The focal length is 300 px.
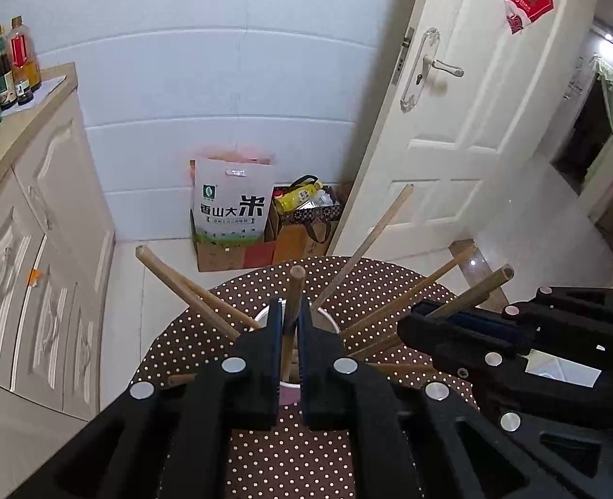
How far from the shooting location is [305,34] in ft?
2.249

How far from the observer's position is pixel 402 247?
1.346 metres

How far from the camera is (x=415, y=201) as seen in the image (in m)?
1.090

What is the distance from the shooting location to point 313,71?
0.790 meters

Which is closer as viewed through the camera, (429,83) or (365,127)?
(429,83)

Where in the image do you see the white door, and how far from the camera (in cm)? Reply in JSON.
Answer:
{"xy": [469, 120], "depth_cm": 82.5}

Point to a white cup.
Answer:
[328,317]

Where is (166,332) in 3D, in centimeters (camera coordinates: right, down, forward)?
(-16.3, 10.0, 31.3)

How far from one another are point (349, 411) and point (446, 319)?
68 millimetres

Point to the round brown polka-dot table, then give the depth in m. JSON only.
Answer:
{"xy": [287, 480], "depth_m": 0.236}

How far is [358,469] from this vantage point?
49 mm

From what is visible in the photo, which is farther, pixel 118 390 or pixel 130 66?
pixel 118 390

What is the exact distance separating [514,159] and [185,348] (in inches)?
58.16

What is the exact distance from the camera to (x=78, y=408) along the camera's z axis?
54.8 cm

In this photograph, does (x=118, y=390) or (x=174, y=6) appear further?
(x=118, y=390)

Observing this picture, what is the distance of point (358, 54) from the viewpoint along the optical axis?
77.0 centimetres

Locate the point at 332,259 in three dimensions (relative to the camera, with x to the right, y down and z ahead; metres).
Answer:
(0.038, 0.015, 0.432)

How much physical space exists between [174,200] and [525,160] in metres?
1.651

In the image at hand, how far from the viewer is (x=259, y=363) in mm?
82

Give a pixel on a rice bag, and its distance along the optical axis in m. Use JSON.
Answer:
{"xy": [232, 209], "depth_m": 0.941}

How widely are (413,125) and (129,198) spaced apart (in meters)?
1.025
